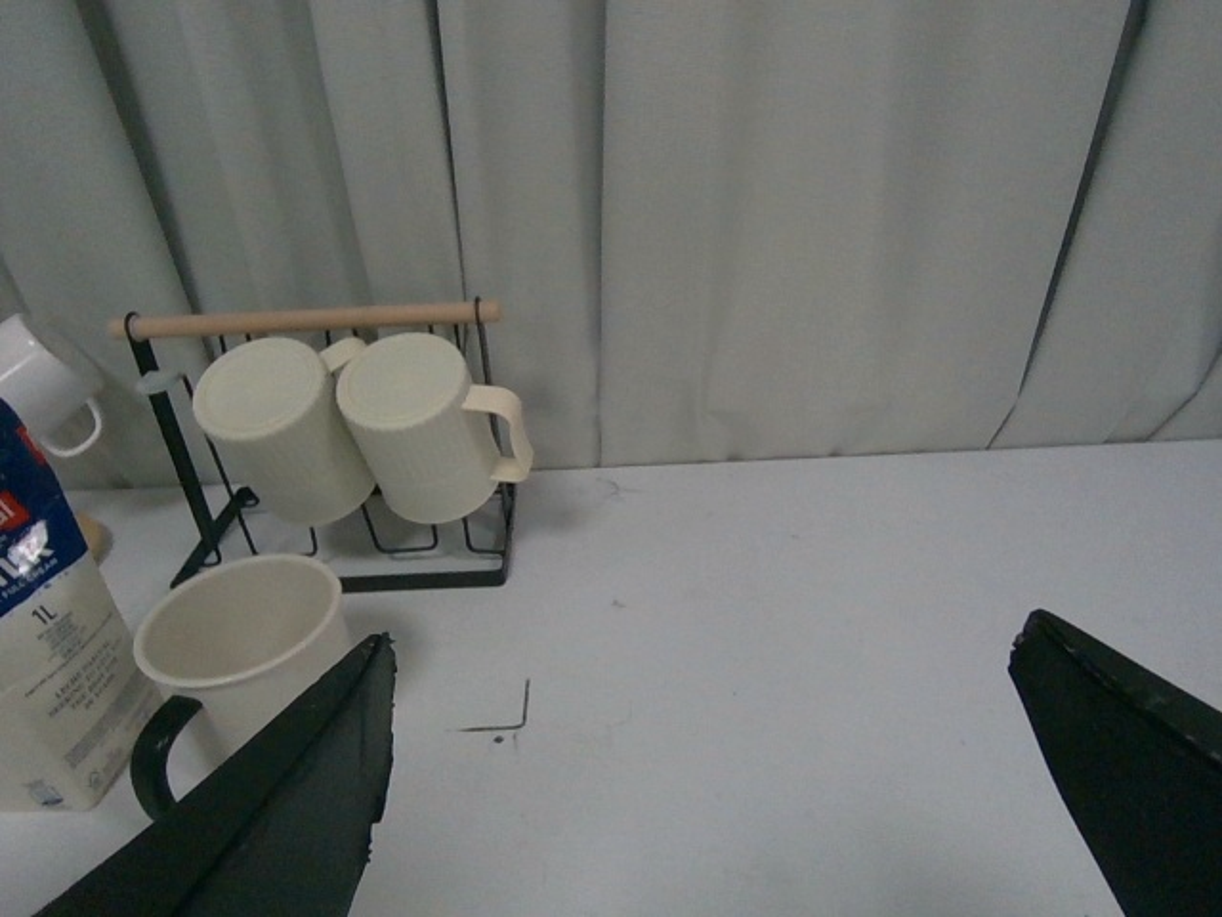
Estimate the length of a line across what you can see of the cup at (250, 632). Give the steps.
True size ≈ 8.8 cm
Edge pixels: (174, 694), (329, 570)
Size in pixels = √((329 - 174)² + (694 - 570)²) = 198 px
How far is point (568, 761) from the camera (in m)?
0.40
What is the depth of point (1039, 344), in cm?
58.7
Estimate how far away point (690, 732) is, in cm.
41.1
